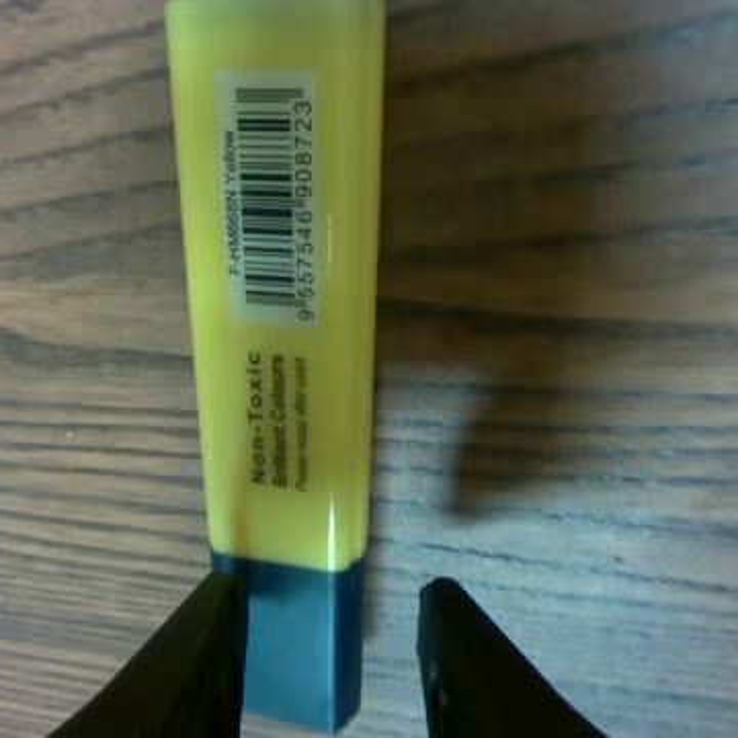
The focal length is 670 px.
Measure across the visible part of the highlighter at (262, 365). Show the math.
Real size ~ 2.3 cm
Edges: (195, 365), (372, 365)
Apparent size = 372 - 195 = 177 px
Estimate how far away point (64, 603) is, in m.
0.137
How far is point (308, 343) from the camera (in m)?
0.084
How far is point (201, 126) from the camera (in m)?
0.078
